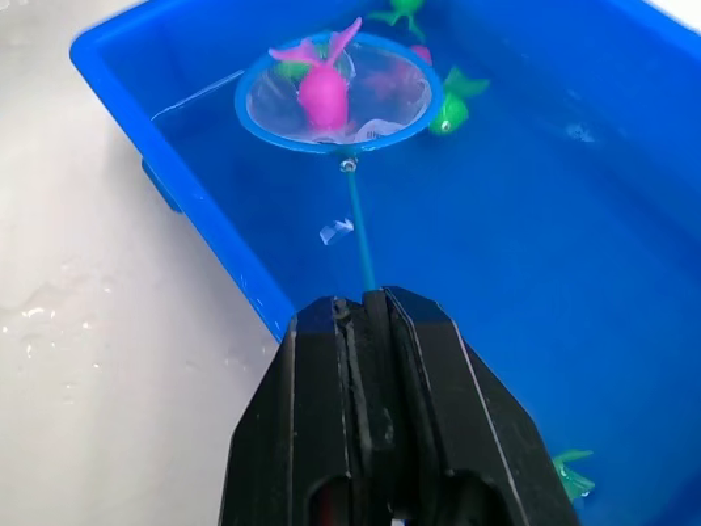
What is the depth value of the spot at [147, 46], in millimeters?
224mm

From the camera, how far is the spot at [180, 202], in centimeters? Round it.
17cm

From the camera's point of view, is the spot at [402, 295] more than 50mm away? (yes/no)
Yes

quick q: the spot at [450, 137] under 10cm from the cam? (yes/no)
No

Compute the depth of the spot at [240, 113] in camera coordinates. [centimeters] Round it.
18cm

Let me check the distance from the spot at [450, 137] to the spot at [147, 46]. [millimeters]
142mm

